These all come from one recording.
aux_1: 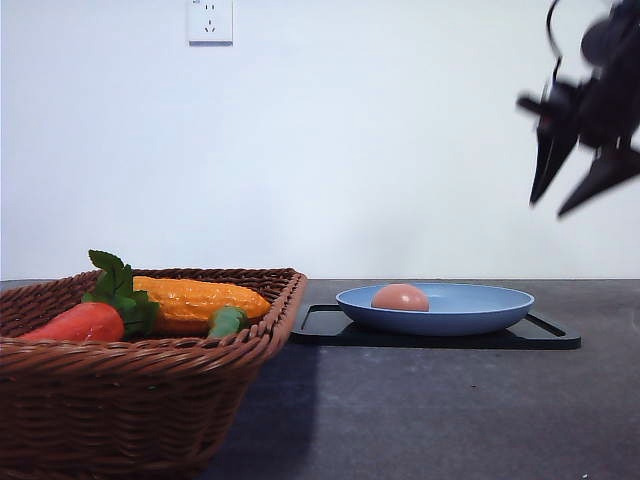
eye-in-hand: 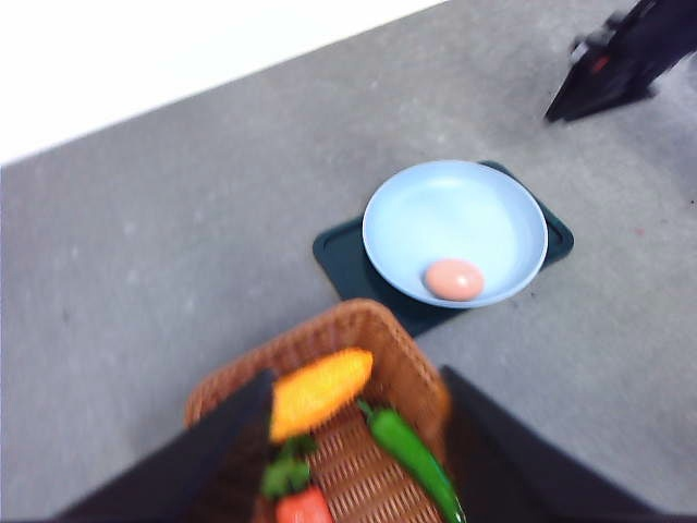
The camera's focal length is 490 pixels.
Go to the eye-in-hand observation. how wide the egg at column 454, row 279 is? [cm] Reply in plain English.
Approximately 6.3 cm.
